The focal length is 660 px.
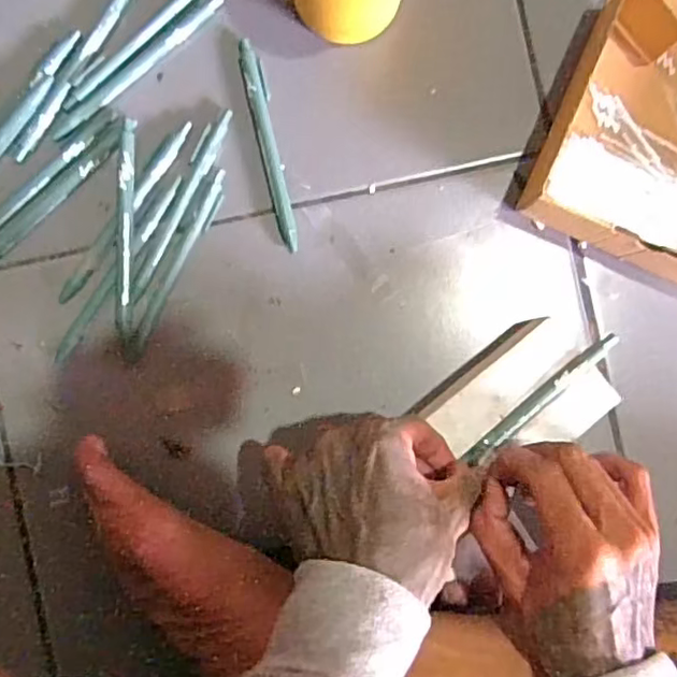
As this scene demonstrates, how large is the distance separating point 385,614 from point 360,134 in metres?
0.307

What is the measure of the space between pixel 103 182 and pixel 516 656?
38.7cm

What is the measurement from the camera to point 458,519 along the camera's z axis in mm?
334

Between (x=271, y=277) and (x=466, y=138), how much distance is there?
16.4 cm

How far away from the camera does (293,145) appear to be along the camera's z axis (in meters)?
0.444

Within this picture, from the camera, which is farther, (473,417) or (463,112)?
(463,112)

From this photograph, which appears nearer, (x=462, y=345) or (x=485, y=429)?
(x=485, y=429)

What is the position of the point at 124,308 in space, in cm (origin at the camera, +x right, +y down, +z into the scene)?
(-14.1, -2.0, 43.8)

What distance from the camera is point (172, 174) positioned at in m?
0.442

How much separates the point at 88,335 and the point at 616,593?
0.350m

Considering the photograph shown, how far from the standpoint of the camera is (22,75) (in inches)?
17.61

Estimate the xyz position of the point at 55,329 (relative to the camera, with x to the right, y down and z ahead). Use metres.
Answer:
(-0.188, -0.006, 0.444)

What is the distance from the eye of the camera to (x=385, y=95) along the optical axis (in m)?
0.451

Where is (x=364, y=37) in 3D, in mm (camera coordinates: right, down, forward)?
(18, -204, 443)

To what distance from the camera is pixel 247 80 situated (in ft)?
1.448

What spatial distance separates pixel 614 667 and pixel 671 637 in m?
0.073

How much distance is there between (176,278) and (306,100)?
149 millimetres

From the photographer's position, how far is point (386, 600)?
0.945 ft

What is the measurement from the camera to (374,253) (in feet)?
1.472

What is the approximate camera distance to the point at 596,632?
31.9 cm

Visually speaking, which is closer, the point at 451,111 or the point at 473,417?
the point at 473,417
